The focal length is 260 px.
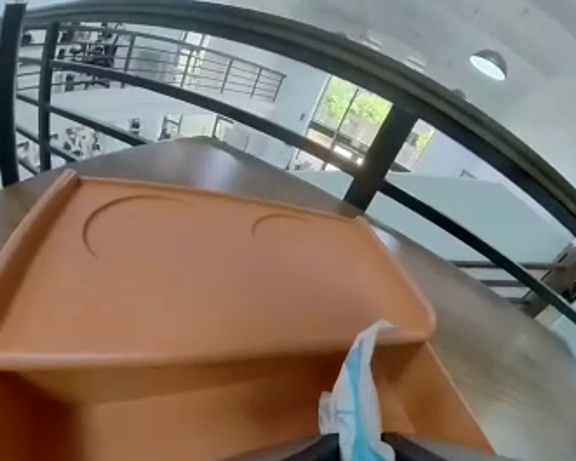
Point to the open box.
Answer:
(204,310)

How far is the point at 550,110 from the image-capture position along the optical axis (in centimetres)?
339.0

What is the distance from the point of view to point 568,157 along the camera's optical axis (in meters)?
2.621

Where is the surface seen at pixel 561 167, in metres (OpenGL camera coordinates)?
(3.835, 1.285, -2.706)

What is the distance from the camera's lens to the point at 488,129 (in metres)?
0.422

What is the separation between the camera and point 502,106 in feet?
16.921

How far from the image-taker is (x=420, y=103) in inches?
18.87

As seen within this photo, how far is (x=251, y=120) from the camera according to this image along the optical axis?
2.273 ft

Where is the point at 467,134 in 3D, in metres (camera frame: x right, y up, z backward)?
(0.330, 0.210, -0.449)

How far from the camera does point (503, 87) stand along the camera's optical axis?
16.425ft

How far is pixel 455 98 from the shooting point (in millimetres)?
443

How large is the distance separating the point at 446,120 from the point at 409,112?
0.073 meters
